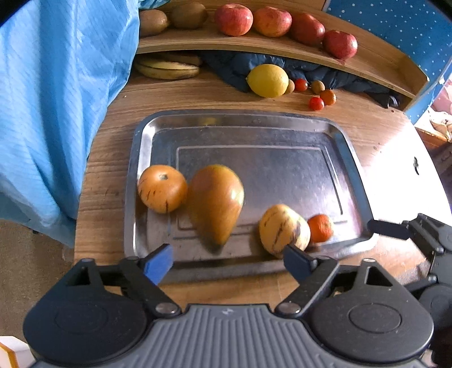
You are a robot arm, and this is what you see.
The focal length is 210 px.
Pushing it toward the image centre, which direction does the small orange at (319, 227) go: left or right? Left.
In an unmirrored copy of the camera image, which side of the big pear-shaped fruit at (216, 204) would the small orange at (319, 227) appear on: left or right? Right.
